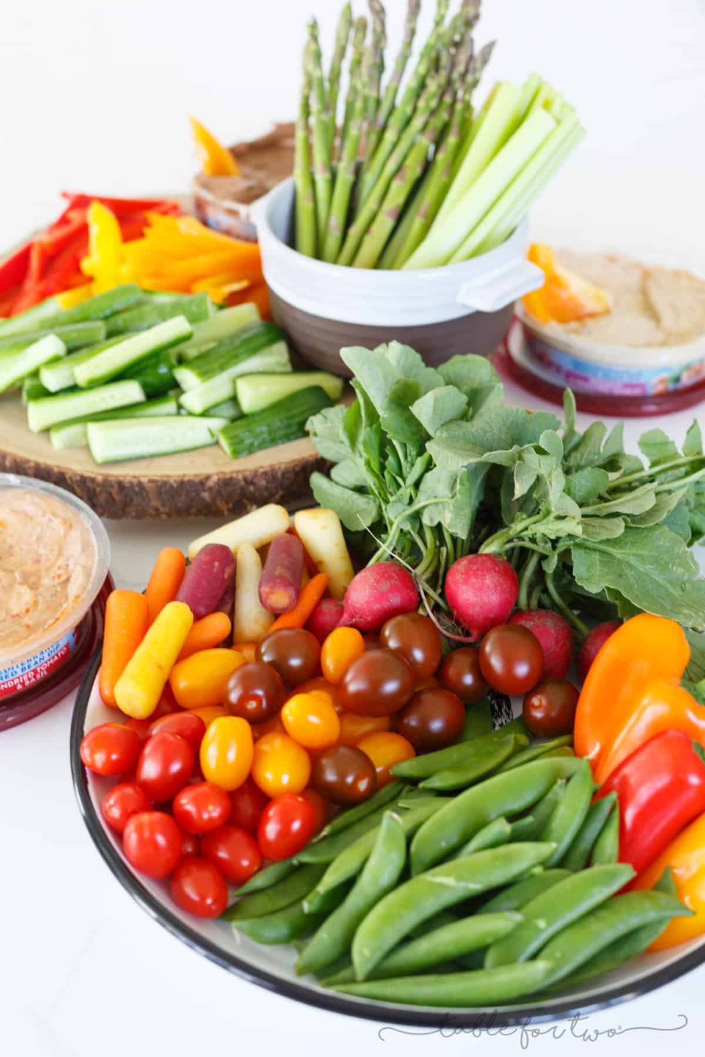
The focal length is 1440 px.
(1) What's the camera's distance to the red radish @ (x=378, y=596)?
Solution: Close to 0.596 m.
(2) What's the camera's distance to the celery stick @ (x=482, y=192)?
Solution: Close to 0.721 m.
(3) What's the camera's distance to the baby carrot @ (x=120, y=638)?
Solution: Close to 0.593 m.
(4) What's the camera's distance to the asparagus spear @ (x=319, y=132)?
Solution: Close to 0.746 m.
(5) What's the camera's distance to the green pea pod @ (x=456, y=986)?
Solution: Close to 0.483 m.
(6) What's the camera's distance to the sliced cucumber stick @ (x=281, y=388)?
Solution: Close to 0.728 m.
